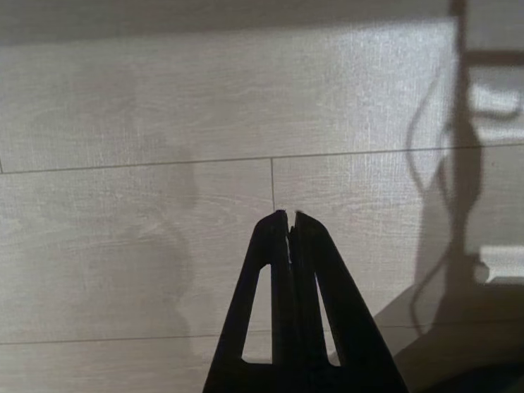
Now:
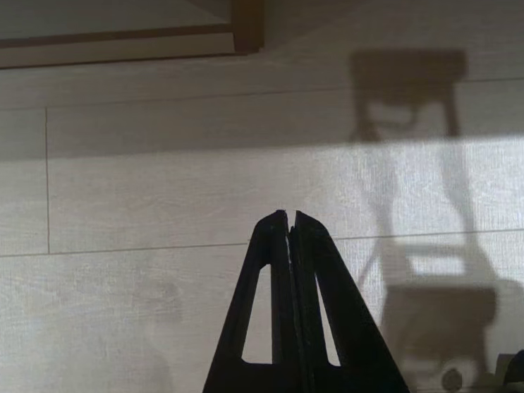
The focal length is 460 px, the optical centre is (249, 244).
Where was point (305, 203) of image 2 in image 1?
[318, 106]
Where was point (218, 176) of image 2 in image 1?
[206, 69]
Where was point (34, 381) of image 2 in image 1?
[8, 317]
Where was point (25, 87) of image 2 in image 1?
out of view
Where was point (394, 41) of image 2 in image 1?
out of view
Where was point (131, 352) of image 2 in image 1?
[113, 286]
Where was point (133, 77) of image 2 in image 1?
out of view
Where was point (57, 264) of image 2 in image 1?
[14, 186]
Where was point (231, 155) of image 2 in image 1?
[222, 40]
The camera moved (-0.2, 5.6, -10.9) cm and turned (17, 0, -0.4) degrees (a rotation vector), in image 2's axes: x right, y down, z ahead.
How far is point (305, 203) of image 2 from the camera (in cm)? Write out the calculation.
Same point in image 1: (318, 106)
Lens distortion: small
With the camera's turn undone = (318, 106) rotated by (-17, 0, 0.4) degrees = (316, 247)
Disparity in y = 247 - 203 = 44 px
Pixels from centre = 247 - 244 = 3 px
Depth = (focal length × move down - pixels from centre × move ahead) / disparity = (460 × 5.6 - 3 × (-10.9)) / 44 = (2576 - (-32.7)) / 44 = 2608.7 / 44 = 59.3 cm
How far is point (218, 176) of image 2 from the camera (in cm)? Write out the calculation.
Same point in image 1: (206, 69)
Lens distortion: small
With the camera's turn undone = (206, 69) rotated by (-17, 0, 0.4) degrees = (209, 213)
Disparity in y = 213 - 176 = 37 px
Pixels from centre = 213 - 244 = -31 px
Depth = (focal length × move down - pixels from centre × move ahead) / disparity = (460 × 5.6 - (-31) × (-10.9)) / 37 = (2576 - 337.9) / 37 = 2238.1 / 37 = 60.5 cm
